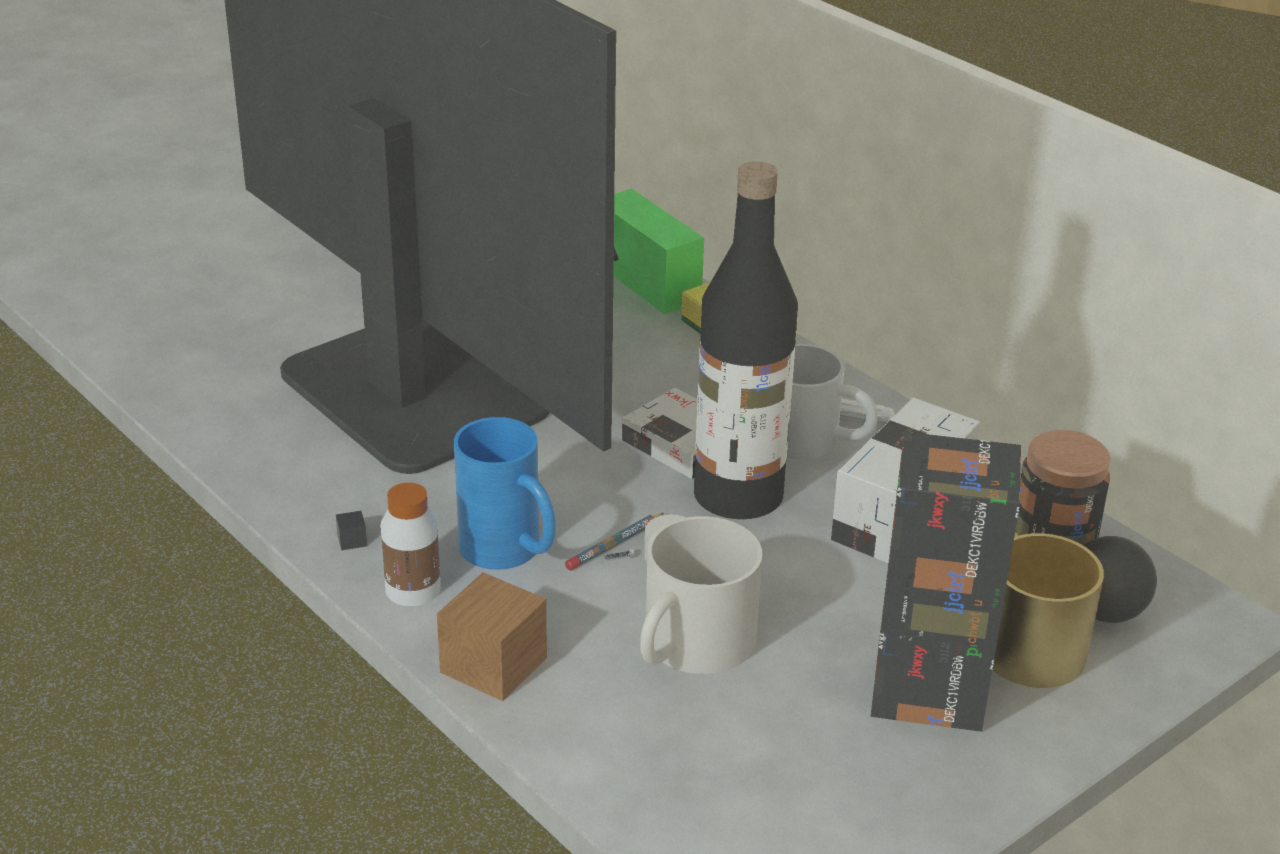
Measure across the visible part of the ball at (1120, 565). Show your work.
Real size ≈ 6.3 cm
Opposite edges: (1116, 536), (1129, 619)
Size in pixels = √((1129 - 1116)² + (619 - 536)²) = 84 px
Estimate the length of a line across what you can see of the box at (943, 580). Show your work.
Real size ≈ 7.9 cm
Opposite edges: (887, 574), (1005, 588)
Size in pixels = √((1005 - 887)² + (588 - 574)²) = 119 px
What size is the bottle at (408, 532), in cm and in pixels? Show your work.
Real size ≈ 9.8 cm
Opposite edges: (406, 483), (413, 605)
Size in pixels = √((413 - 406)² + (605 - 483)²) = 122 px
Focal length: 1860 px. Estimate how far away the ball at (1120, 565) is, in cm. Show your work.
Depth = focal length · real size / size in pixels = 1860 · 6.3 / 84 = 139.5 cm
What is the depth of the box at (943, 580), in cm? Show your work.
Depth = focal length · real size / size in pixels = 1860 · 7.9 / 119 = 123.5 cm
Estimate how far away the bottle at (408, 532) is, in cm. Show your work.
Depth = focal length · real size / size in pixels = 1860 · 9.8 / 122 = 149.4 cm
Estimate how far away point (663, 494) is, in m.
1.57
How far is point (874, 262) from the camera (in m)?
2.19
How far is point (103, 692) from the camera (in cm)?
258.5
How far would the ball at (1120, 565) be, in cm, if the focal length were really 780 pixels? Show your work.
Depth = focal length · real size / size in pixels = 780 · 6.3 / 84 = 58.5 cm
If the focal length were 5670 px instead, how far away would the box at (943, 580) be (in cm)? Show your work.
Depth = focal length · real size / size in pixels = 5670 · 7.9 / 119 = 376.4 cm
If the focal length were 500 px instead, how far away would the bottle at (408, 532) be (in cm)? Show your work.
Depth = focal length · real size / size in pixels = 500 · 9.8 / 122 = 40.2 cm
